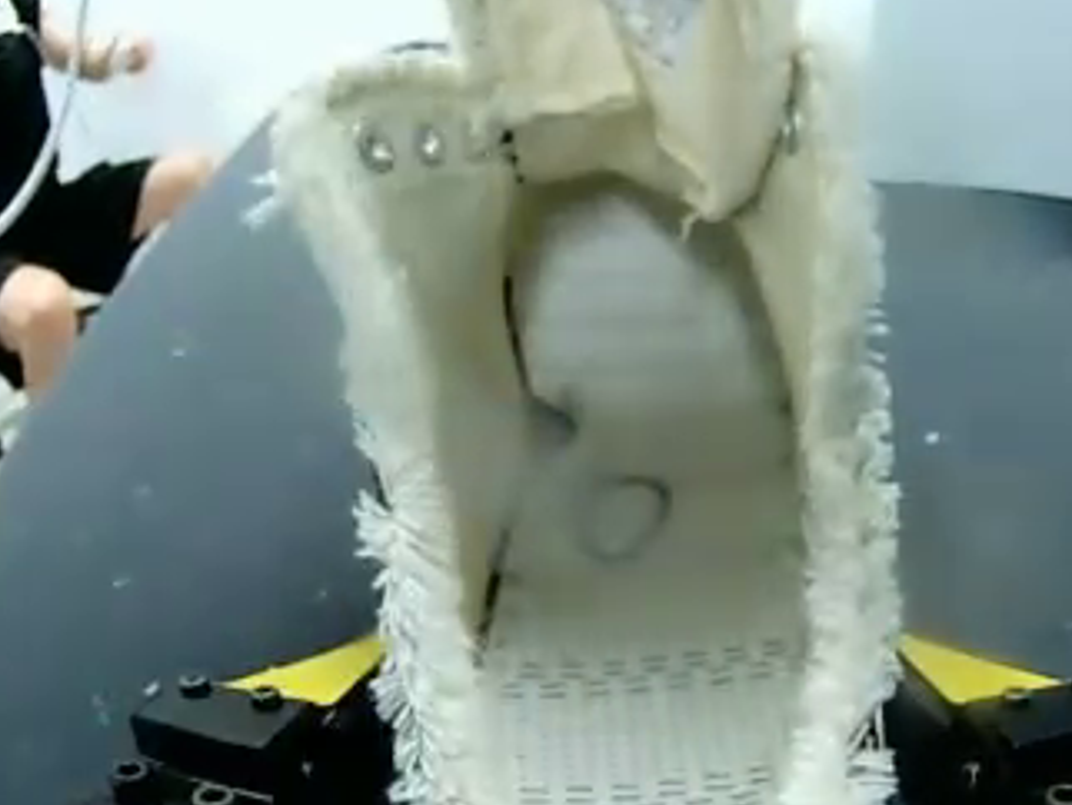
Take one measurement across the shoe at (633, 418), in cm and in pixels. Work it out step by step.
Actual span ≈ 7.4 cm
Endpoints: (370, 470), (883, 369)
Apparent span = √((883 − 370)² + (470 − 369)²) = 523 px
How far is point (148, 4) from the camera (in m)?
1.110
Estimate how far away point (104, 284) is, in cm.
99.8
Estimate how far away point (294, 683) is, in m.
0.083
